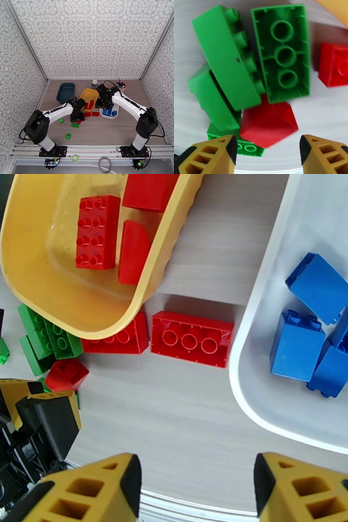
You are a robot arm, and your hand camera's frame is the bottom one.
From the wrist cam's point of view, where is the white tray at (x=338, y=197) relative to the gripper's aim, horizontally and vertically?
right: 10.2 cm and up: 11.0 cm
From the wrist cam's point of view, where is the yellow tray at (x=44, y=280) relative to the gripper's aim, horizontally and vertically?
left: 14.8 cm and up: 4.0 cm
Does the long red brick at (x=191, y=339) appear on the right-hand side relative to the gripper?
no
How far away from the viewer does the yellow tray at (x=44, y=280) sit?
around 20.2 cm
